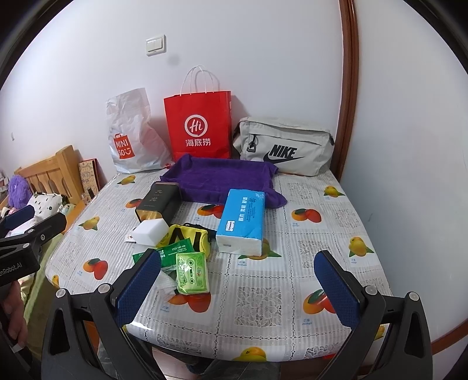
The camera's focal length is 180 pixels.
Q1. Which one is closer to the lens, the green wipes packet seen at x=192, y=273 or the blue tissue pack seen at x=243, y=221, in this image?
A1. green wipes packet

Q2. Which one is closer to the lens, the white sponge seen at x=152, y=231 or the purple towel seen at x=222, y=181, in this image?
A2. white sponge

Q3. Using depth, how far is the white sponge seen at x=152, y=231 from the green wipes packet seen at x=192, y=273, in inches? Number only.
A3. 4.1

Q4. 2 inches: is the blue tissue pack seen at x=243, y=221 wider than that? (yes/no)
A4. Yes

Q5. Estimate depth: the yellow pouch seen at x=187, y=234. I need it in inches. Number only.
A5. 14.3

